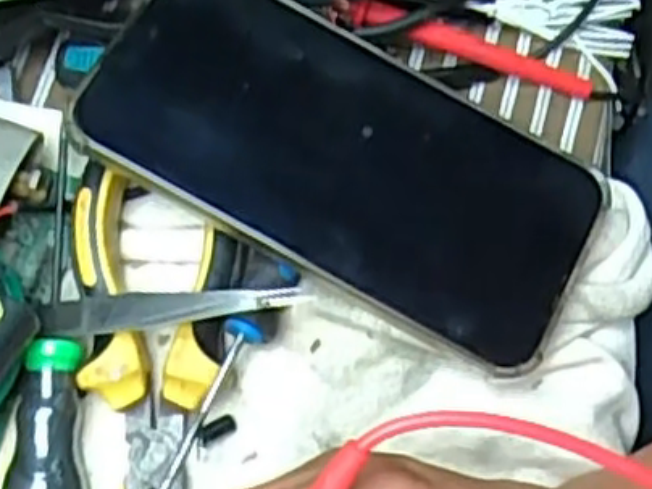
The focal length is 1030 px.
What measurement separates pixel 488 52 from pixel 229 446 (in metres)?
0.168

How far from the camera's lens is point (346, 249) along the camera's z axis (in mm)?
313

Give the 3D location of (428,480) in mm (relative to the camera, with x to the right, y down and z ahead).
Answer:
(26, 59, 259)

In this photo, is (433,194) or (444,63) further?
(444,63)

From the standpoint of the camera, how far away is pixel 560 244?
326 millimetres

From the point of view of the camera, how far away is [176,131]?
31.9 cm

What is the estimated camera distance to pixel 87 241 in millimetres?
324

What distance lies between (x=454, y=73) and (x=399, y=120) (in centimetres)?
5.8

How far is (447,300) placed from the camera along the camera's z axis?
0.314 metres

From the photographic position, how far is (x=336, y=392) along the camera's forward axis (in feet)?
1.068

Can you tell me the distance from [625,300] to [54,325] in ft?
0.606

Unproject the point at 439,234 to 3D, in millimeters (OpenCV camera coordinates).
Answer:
(36, -3, 324)

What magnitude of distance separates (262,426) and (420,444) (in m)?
0.050

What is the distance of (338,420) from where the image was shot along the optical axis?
12.72 inches

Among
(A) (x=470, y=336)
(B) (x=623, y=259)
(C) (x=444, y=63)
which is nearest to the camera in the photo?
(A) (x=470, y=336)

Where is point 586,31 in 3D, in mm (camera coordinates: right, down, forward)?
(99, -81, 385)

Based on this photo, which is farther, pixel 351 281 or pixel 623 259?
pixel 623 259

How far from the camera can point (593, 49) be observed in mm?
387

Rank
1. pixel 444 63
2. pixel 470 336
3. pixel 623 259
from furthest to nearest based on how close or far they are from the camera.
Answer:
pixel 444 63 > pixel 623 259 > pixel 470 336

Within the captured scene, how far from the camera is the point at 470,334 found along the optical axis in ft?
1.022

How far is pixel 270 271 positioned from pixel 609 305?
11.3 centimetres

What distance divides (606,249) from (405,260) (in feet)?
0.240
